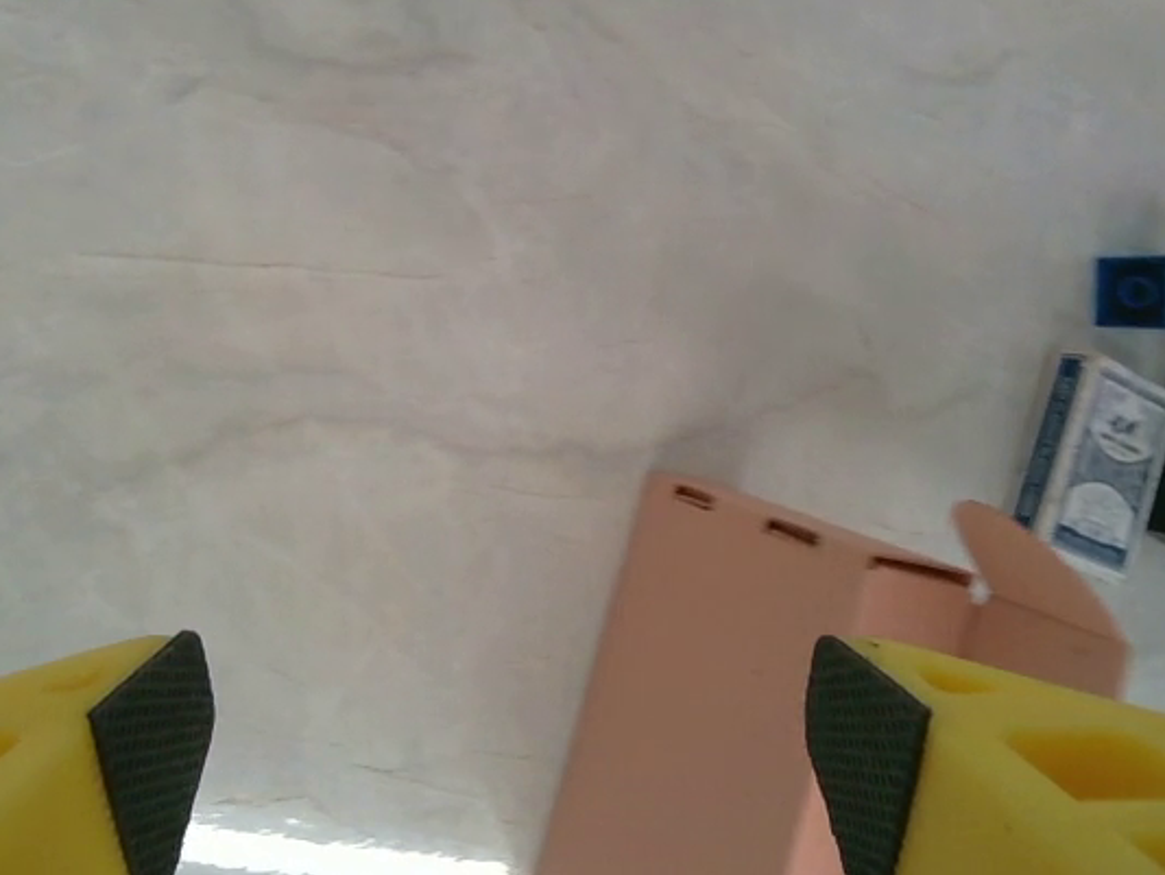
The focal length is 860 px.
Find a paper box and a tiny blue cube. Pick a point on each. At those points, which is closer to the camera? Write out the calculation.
Paper box: pixel (734, 708), depth ≈ 23.8 cm
Tiny blue cube: pixel (1153, 289), depth ≈ 36.5 cm
Depths: 23.8 < 36.5
Answer: paper box
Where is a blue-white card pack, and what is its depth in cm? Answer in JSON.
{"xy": [1102, 465], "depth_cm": 36.7}
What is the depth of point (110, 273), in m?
0.232
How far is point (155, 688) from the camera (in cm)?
7.9
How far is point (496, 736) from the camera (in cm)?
28.7
